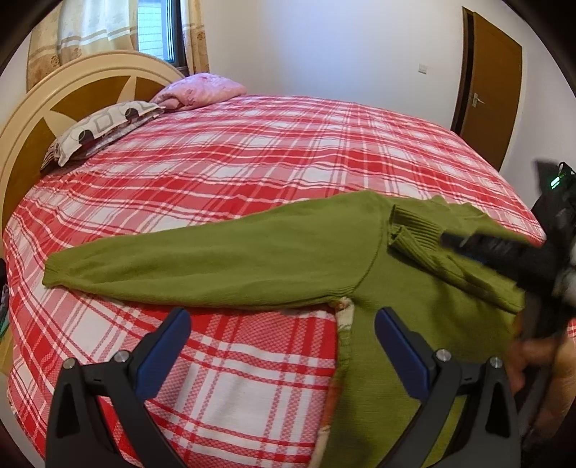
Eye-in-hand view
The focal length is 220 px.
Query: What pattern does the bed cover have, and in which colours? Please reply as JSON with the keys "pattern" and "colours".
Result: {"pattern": "plaid", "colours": ["red", "white"]}
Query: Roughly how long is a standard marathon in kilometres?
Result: About 42.2 kilometres
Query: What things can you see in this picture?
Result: A bed, pillows, a green garment, a curtained window, a brown door and black gripper parts
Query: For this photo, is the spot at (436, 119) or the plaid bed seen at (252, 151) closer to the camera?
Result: From the camera's viewpoint, the closer of the spot at (436, 119) and the plaid bed seen at (252, 151) is the plaid bed seen at (252, 151).
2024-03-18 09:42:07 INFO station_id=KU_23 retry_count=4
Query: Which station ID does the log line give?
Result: KU_23
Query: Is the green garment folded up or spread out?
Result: It is mostly spread out, with one sleeve stretched to the side.
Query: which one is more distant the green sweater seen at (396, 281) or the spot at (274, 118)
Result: Of the green sweater seen at (396, 281) and the spot at (274, 118), the one sitting further away is the spot at (274, 118).
